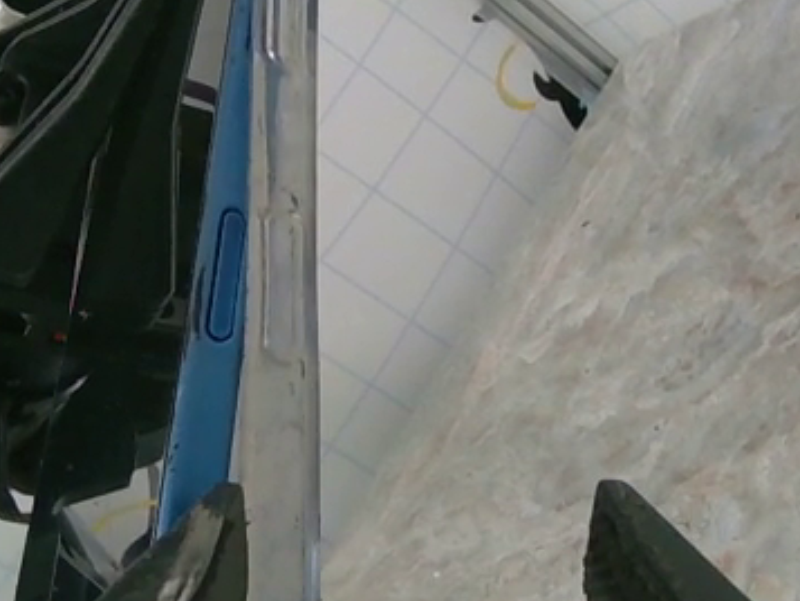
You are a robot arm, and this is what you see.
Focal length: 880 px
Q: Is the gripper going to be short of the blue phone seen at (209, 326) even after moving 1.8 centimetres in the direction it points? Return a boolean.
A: True
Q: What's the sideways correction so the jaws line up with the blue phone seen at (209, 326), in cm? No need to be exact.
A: 3 centimetres left, roughly.
